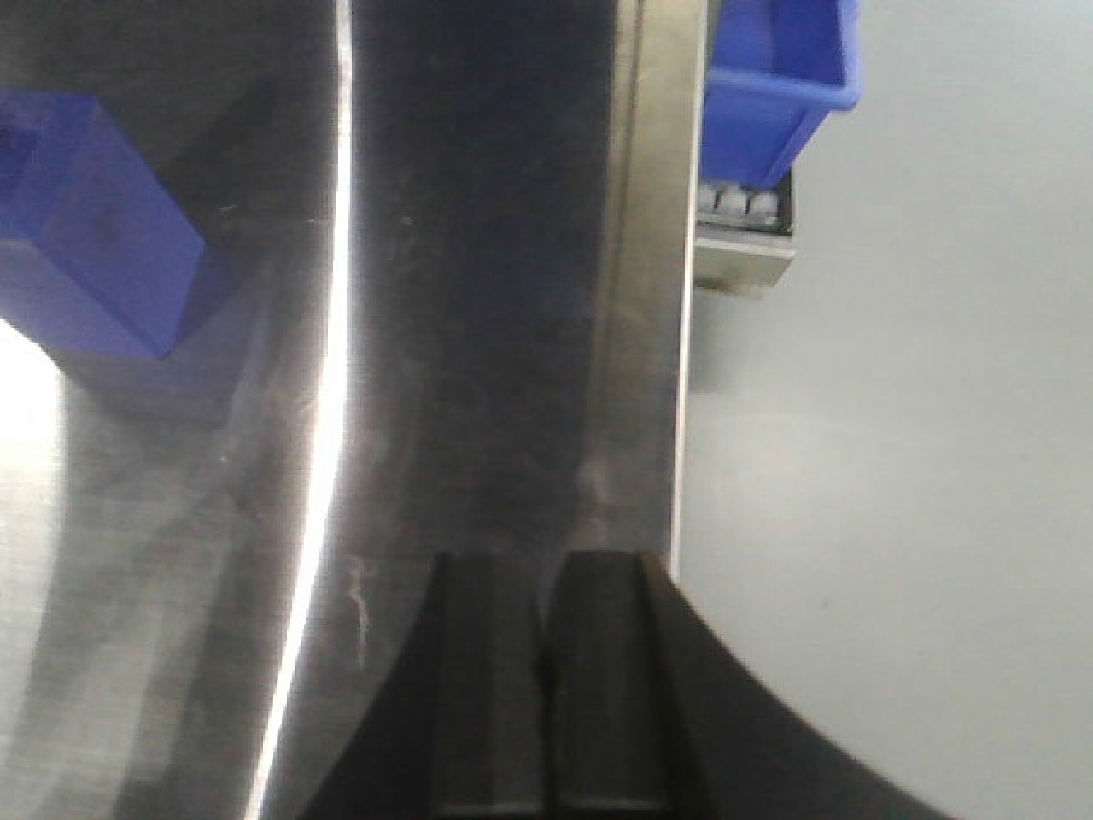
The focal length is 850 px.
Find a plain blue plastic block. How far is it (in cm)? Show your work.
Location: (99, 251)
Edge pixels: (102, 110), (102, 352)
Size in pixels = 352 - 110 = 242 px
Physical size ~ 7.3 cm
Distance from the camera = focal length * physical size / size in pixels = 850 * 7.3 / 242 = 25.6 cm
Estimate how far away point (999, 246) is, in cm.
119.5
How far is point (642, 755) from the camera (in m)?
0.080
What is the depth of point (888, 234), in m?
1.192
